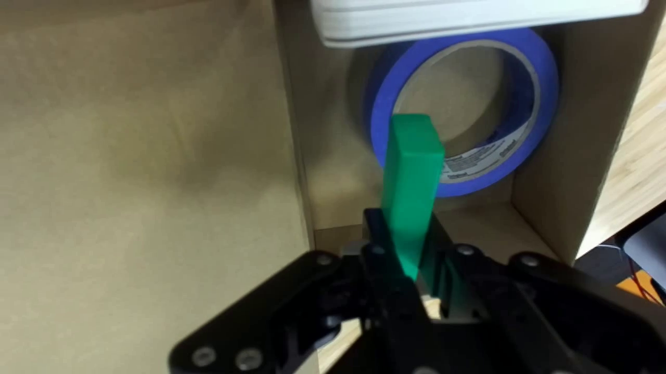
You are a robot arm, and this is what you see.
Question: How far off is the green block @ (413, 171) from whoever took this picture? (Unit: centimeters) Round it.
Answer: 13 cm

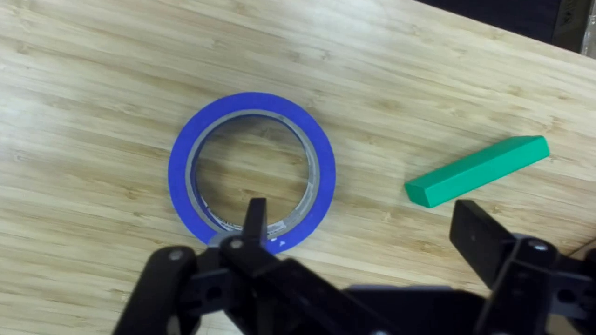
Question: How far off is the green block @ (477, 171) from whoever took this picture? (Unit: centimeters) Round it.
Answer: 22 cm

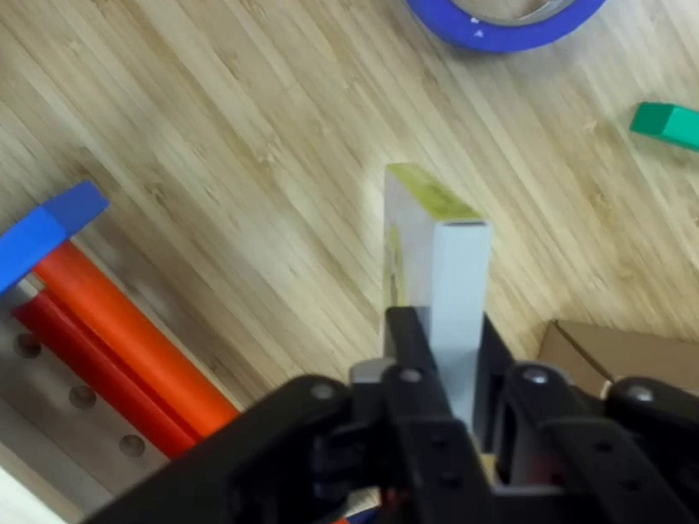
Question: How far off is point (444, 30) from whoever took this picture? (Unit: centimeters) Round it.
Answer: 27 cm

